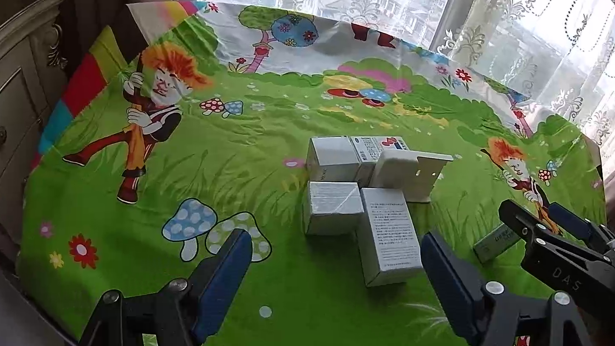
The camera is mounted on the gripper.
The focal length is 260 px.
Does the white box at pixel (386, 232) stretch wider than 120mm?
A: No
B: Yes
A
Ranking the white box at pixel (386, 232) and the green cartoon cloth at pixel (228, 94) by distance from the camera, which comes out farther?
A: the green cartoon cloth
B: the white box
A
